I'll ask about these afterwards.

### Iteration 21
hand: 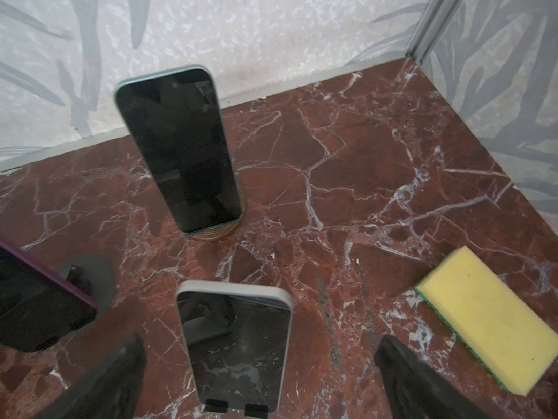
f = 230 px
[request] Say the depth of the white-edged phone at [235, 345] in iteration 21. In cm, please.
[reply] approximately 15.8 centimetres
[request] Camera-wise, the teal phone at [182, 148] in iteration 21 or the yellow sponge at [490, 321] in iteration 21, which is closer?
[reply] the teal phone

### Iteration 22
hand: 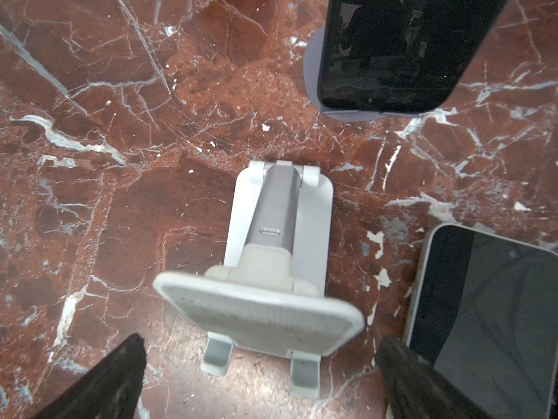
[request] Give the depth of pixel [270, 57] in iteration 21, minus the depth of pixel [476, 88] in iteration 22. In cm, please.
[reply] 20.8 centimetres
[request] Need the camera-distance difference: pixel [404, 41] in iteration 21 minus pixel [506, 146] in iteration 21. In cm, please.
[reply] approximately 6.5 centimetres
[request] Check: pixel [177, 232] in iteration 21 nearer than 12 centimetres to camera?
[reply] nope
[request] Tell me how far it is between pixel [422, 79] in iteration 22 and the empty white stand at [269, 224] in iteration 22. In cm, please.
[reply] approximately 11.0 centimetres
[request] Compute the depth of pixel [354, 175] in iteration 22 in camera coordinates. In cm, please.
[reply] approximately 17.1 centimetres
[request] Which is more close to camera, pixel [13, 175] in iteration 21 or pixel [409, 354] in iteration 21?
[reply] pixel [409, 354] in iteration 21
